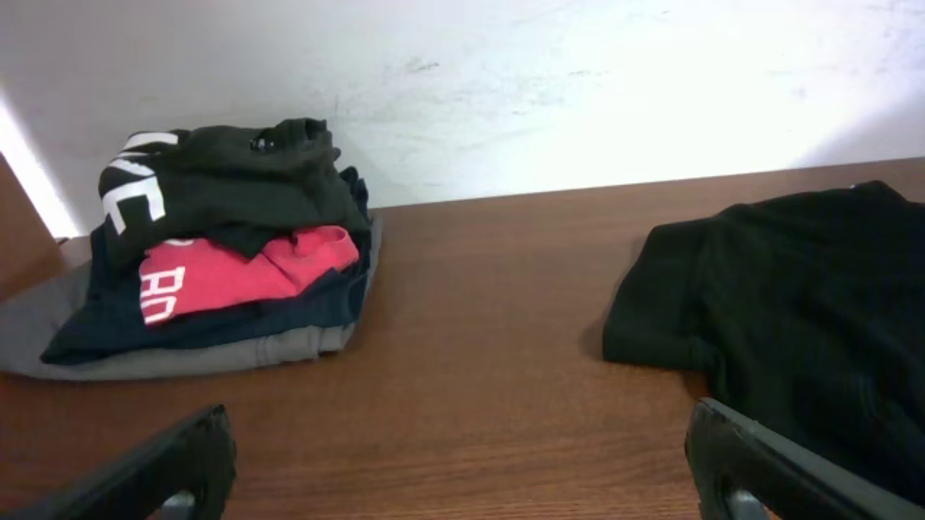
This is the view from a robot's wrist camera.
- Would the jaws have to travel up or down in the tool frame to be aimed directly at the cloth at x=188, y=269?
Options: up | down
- down
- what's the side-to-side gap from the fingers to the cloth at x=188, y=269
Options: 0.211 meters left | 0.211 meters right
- 0.211 meters left
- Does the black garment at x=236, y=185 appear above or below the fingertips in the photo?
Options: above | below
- above
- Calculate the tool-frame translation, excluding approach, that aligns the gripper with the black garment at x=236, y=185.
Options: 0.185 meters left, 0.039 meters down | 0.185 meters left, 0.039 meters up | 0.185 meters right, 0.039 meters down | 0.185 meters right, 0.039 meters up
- 0.185 meters left, 0.039 meters down
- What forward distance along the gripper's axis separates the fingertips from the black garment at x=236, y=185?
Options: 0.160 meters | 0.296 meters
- 0.296 meters
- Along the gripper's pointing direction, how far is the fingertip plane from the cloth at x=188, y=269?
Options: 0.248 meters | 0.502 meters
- 0.248 meters
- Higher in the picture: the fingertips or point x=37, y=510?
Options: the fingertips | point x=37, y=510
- the fingertips
